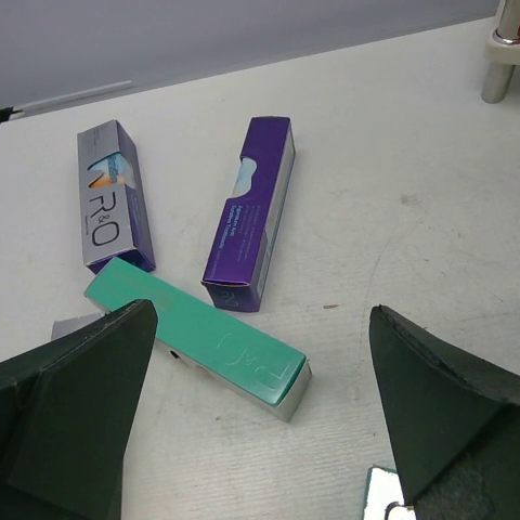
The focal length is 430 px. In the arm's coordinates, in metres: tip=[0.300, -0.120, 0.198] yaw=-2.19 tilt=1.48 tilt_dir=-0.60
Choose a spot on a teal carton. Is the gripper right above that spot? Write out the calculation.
Teal carton: at (267, 371)
Spot straight below the gripper: (309, 434)
Offset right in the image ≈ -0.022 m
Offset up in the image ≈ 0.030 m
Image right, in the arm's axes = (cos(yaw), sin(yaw)) = (cos(-2.19), sin(-2.19)) = (-0.580, -0.814)
Image up, in the arm's axes = (-sin(yaw), cos(yaw)) = (0.814, -0.580)
Move = offset right · image right + offset up · image up = -0.022 · (-0.580, -0.814) + 0.030 · (0.814, -0.580) = (0.037, 0.001) m
Goal = tip + move = (0.300, -0.120) + (0.037, 0.001) = (0.337, -0.119) m
Length of the move = √(0.037² + 0.001²) = 0.037 m
Lined up (within 0.02 m)? 0.037 ≥ 0.02, so no
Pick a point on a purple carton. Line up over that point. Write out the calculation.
Purple carton: at (235, 275)
Spot straight below the gripper: (309, 434)
Offset right in the image ≈ -0.049 m
Offset up in the image ≈ 0.105 m
Image right, in the arm's axes = (cos(yaw), sin(yaw)) = (cos(-2.19), sin(-2.19)) = (-0.580, -0.814)
Image up, in the arm's axes = (-sin(yaw), cos(yaw)) = (0.814, -0.580)
Move = offset right · image right + offset up · image up = -0.049 · (-0.580, -0.814) + 0.105 · (0.814, -0.580) = (0.114, -0.021) m
Goal = tip + move = (0.300, -0.120) + (0.114, -0.021) = (0.414, -0.141) m
Length of the move = √(0.114² + (-0.021)²) = 0.116 m
Already lined up (within 0.02 m)? 0.116 ≥ 0.02, so no
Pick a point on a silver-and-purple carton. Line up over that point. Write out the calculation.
Silver-and-purple carton: at (112, 197)
Spot straight below the gripper: (309, 434)
Offset right in the image ≈ -0.178 m
Offset up in the image ≈ 0.206 m
Image right, in the arm's axes = (cos(yaw), sin(yaw)) = (cos(-2.19), sin(-2.19)) = (-0.580, -0.814)
Image up, in the arm's axes = (-sin(yaw), cos(yaw)) = (0.814, -0.580)
Move = offset right · image right + offset up · image up = -0.178 · (-0.580, -0.814) + 0.206 · (0.814, -0.580) = (0.271, 0.025) m
Goal = tip + move = (0.300, -0.120) + (0.271, 0.025) = (0.571, -0.095) m
Length of the move = √(0.271² + 0.025²) = 0.272 m
Already lined up (within 0.02 m)? 0.272 ≥ 0.02, so no
